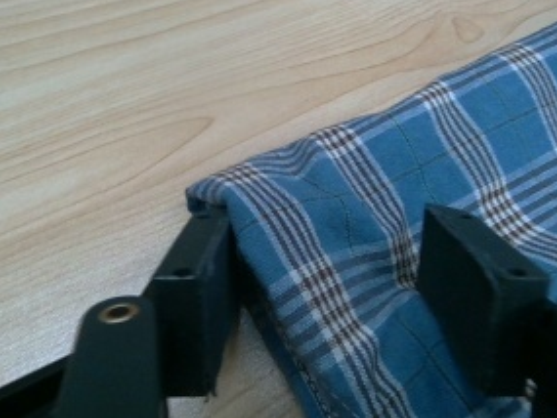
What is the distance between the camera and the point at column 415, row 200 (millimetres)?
Around 102 mm.

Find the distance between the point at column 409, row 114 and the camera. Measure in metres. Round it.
About 0.13 m.

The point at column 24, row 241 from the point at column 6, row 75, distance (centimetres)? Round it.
The distance is about 7 cm.

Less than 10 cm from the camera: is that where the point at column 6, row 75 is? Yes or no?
no

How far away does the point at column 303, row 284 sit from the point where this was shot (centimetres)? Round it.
Around 8 cm.

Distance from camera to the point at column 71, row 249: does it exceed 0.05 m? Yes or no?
yes

